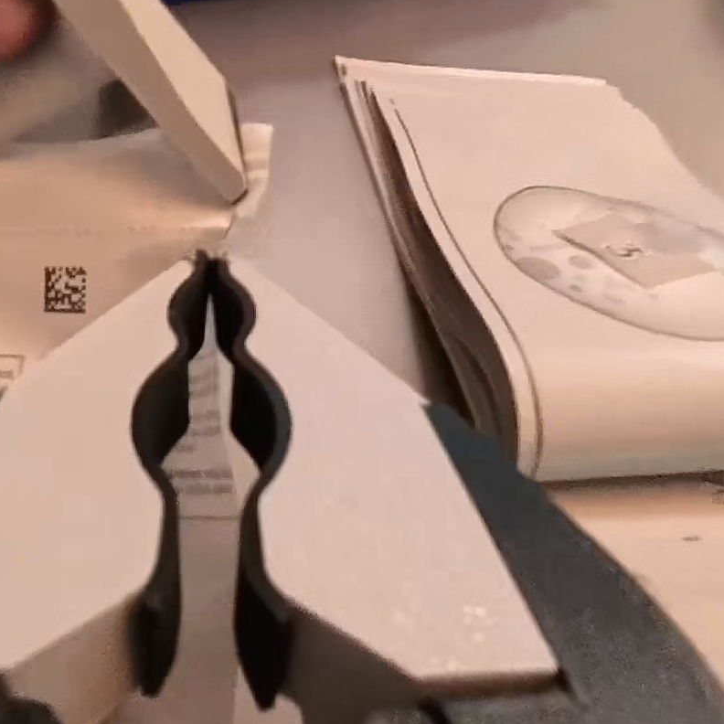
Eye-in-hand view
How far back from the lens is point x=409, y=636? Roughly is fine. 7 centimetres
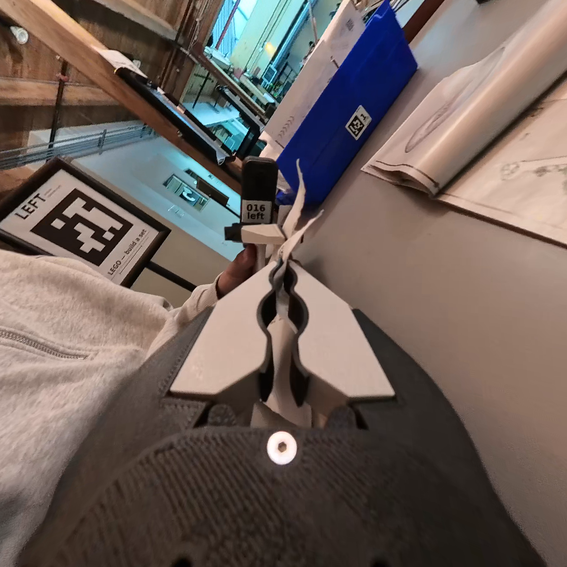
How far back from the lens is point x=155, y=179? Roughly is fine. 433 centimetres
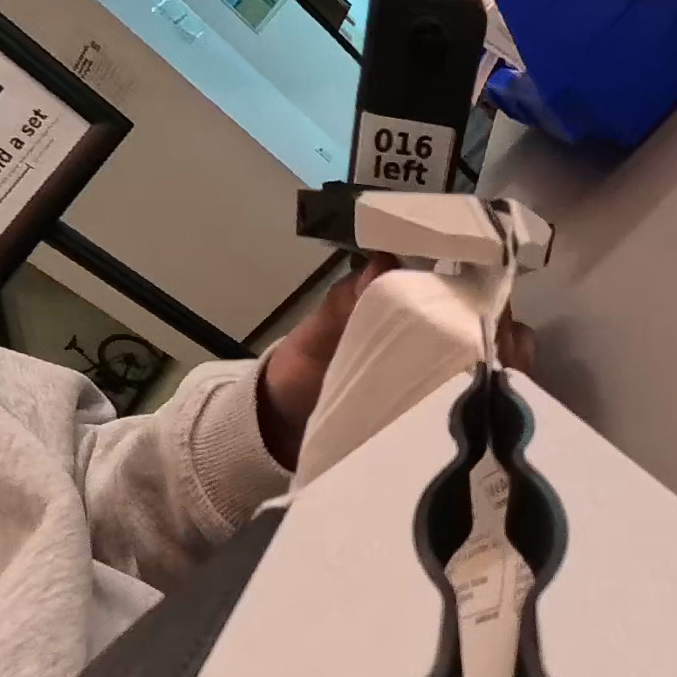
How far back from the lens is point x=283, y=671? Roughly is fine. 7 centimetres
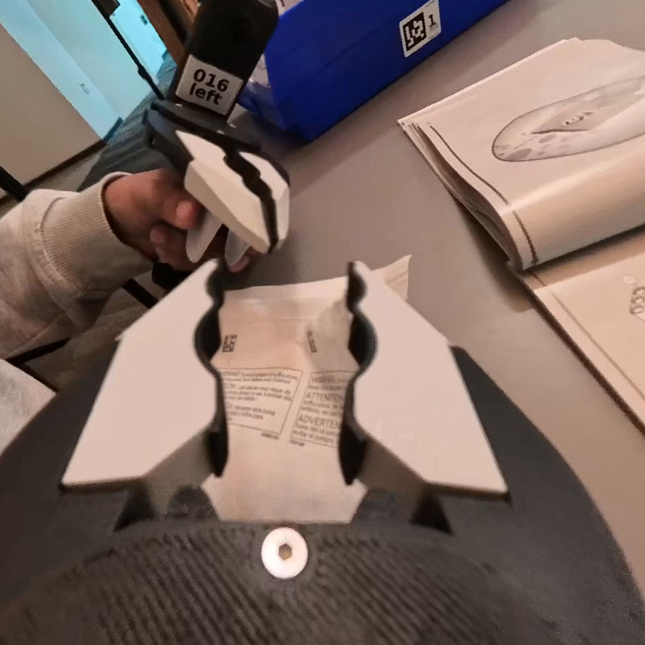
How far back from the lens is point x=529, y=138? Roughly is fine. 21 centimetres
